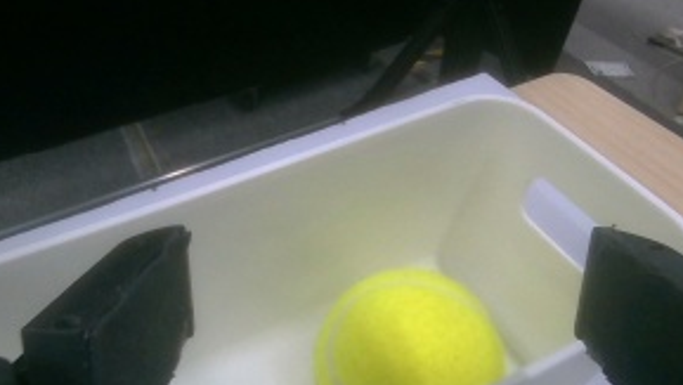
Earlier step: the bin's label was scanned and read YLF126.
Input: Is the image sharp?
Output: No, slightly blurry and grainy
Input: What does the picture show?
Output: A bright yellow ball sits in a white plastic bin, with two dark gripper fingers at the sides of the view.
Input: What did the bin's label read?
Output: YLF126
Input: the surface at (443, 142) further from lens than the surface at (98, 131)
(yes/no)
Output: no
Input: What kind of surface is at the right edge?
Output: Light wood-look surface
Input: So how far away from us is the surface at (336, 83) in this picture in inches?
Output: It's 58.5 in away.
Input: Give me the range from the camera to the surface at (166, 72). In inches, please.
Output: That's 45.3 in.
Input: Compare the surface at (83, 256) with the yellow tennis ball at (410, 353): which one is closer to the camera?
Output: That would be the surface at (83, 256).
